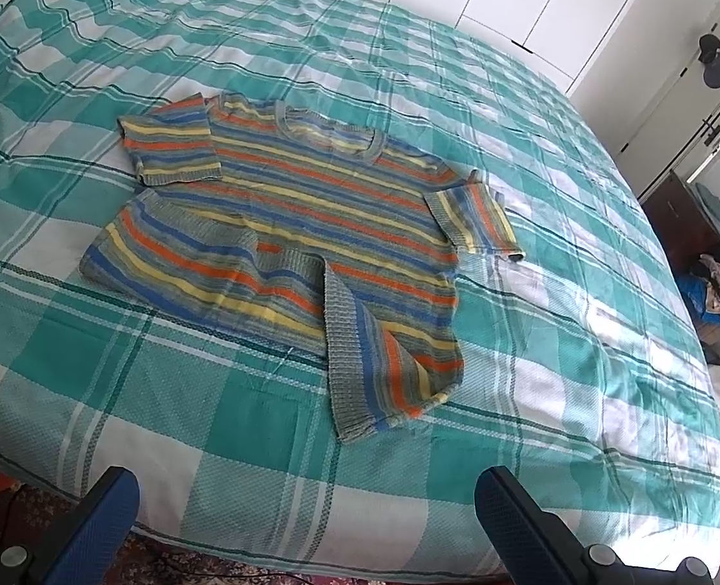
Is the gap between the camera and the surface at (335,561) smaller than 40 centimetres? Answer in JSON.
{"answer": true}
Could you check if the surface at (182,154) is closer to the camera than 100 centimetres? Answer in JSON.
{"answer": true}
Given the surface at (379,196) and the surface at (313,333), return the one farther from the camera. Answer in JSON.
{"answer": "surface at (379,196)"}
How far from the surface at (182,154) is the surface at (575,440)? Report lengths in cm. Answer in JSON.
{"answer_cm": 56.2}
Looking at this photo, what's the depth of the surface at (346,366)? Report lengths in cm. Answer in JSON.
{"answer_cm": 32.2}
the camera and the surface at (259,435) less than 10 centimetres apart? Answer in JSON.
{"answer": false}
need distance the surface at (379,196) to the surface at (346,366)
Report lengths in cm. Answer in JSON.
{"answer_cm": 25.6}
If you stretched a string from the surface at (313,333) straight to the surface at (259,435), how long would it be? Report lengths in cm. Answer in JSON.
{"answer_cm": 9.8}
